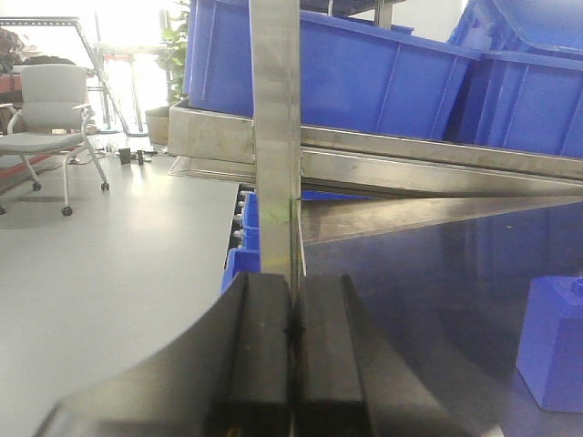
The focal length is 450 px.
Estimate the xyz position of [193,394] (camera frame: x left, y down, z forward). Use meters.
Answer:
(0.012, 0.028, 0.065)

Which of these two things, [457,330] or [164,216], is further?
[164,216]

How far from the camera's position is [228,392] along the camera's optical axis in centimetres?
7.1

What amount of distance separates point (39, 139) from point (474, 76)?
2.300m

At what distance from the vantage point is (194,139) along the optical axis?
642mm

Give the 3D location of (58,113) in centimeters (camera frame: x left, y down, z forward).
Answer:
(127.5, -49.3, 261.3)

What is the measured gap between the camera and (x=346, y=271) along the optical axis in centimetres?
43.9

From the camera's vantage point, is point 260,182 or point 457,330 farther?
point 260,182

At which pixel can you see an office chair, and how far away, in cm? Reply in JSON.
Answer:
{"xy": [55, 101], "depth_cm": 267.3}

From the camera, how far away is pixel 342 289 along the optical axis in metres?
0.103

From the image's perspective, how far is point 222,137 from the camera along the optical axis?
0.644 meters

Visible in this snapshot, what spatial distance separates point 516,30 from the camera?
68.7cm

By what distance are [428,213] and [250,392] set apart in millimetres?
557

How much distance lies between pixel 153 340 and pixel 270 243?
3.187 feet

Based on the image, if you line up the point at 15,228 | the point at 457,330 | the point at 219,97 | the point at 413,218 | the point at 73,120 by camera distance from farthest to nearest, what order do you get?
the point at 73,120, the point at 15,228, the point at 219,97, the point at 413,218, the point at 457,330

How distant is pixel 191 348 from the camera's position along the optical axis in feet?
0.262

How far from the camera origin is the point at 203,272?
1852 mm

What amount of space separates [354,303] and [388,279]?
341 millimetres
